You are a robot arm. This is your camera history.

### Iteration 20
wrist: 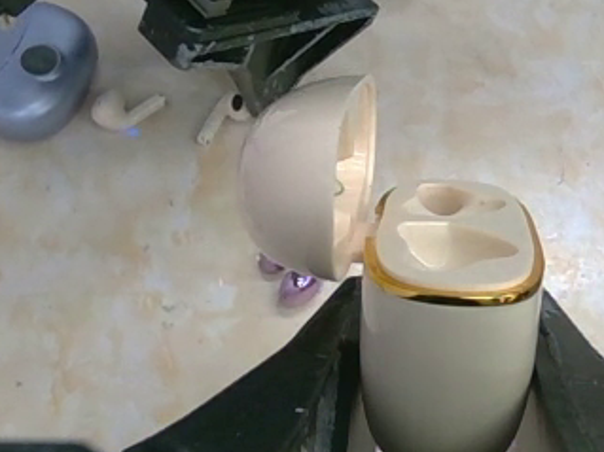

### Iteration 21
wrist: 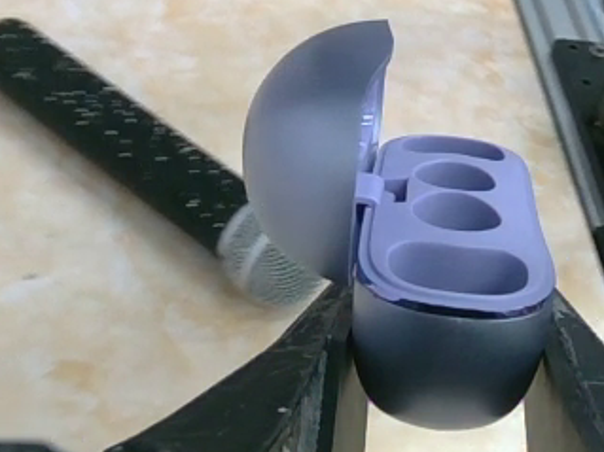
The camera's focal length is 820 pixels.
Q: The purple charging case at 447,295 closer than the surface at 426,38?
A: Yes
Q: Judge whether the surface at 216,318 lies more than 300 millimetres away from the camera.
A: Yes
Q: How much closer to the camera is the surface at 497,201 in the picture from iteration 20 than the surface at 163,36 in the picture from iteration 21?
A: 433 millimetres
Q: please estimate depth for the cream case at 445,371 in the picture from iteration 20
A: 92 millimetres
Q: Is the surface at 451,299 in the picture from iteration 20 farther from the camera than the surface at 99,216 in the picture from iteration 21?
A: No
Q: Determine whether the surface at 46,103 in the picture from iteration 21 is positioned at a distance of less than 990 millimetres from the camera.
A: Yes
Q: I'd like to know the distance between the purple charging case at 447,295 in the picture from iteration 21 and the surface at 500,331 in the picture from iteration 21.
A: 8 millimetres
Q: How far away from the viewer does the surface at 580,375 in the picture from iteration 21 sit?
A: 94 millimetres
